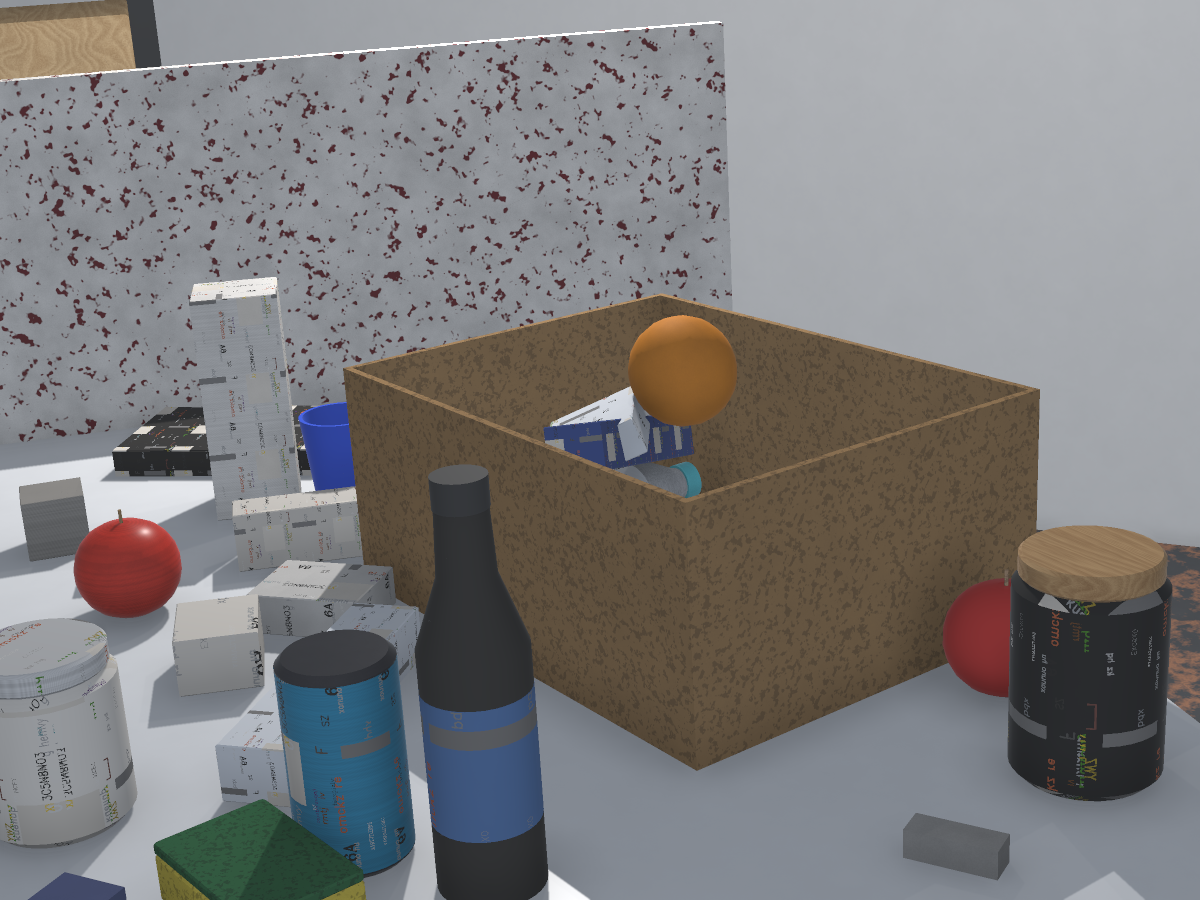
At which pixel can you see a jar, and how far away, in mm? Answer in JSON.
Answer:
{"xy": [1089, 662], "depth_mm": 964}

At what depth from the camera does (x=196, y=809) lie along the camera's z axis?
104.4 centimetres

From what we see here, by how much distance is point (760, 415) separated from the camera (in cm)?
139.8

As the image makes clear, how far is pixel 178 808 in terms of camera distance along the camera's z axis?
1.047 metres

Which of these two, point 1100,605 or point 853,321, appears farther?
point 853,321

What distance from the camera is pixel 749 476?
1.428 metres

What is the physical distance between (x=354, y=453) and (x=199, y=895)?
47.7 cm

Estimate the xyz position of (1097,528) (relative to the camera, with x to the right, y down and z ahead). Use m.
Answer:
(0.285, 0.045, 1.019)

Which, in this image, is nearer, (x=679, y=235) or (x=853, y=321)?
(x=679, y=235)

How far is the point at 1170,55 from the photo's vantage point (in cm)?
336.4

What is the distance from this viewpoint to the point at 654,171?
1835 mm

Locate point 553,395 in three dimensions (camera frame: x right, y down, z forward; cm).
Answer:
(-3.7, -4.4, 142.5)

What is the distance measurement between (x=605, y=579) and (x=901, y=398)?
300 mm

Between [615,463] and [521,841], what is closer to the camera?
[521,841]

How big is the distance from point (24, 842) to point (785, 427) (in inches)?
25.41

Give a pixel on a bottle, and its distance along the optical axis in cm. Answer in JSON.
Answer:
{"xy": [478, 707], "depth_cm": 89.0}

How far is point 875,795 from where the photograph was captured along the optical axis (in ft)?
3.334

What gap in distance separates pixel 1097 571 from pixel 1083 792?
12.9 cm

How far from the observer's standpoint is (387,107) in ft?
5.728
